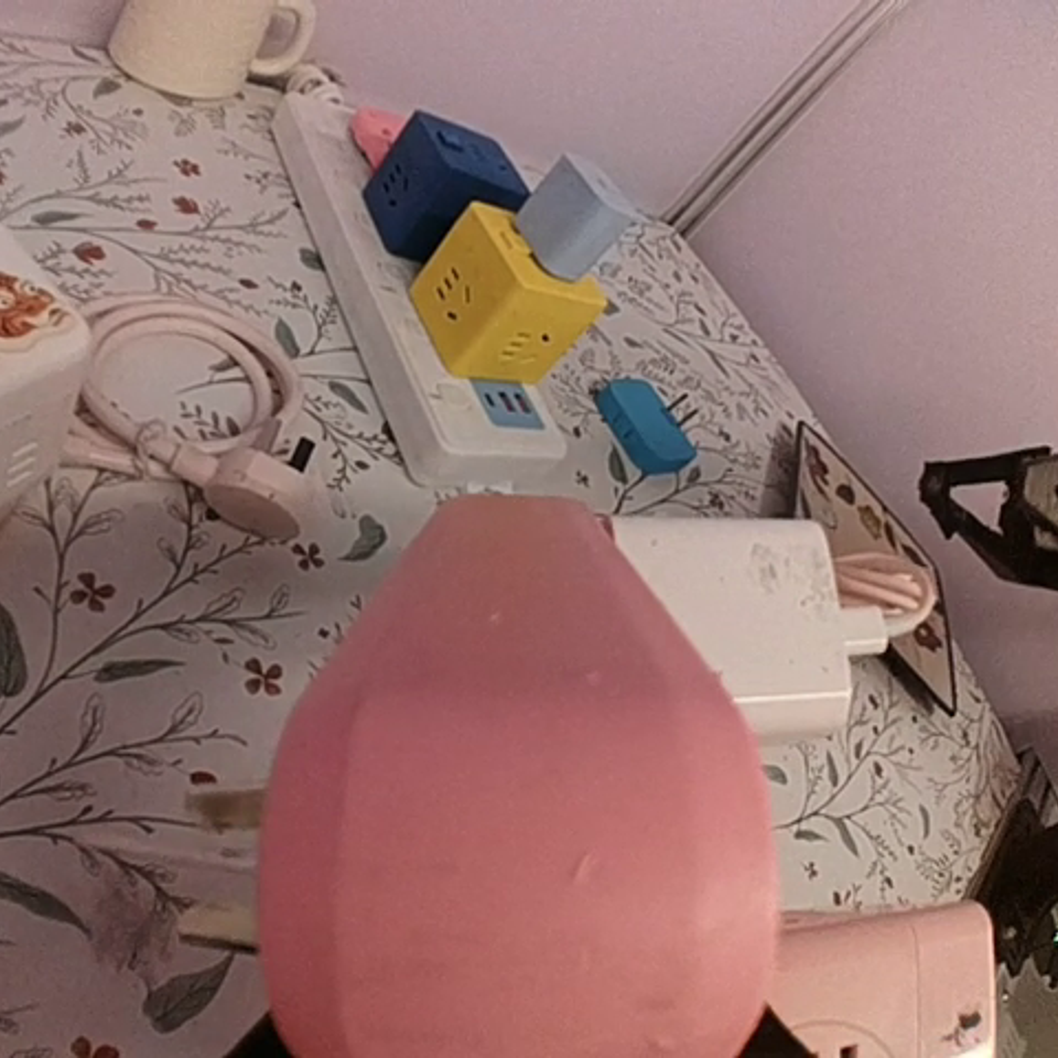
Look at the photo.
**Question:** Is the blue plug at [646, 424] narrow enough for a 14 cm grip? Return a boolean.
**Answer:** True

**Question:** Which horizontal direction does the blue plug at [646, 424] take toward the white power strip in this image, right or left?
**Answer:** Left

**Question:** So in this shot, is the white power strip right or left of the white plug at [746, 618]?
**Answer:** Left

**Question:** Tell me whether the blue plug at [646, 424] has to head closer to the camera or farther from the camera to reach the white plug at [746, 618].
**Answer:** Closer

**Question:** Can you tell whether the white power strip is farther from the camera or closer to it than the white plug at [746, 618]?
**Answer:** Farther

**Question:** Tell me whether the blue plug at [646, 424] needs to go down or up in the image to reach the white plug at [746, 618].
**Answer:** Down

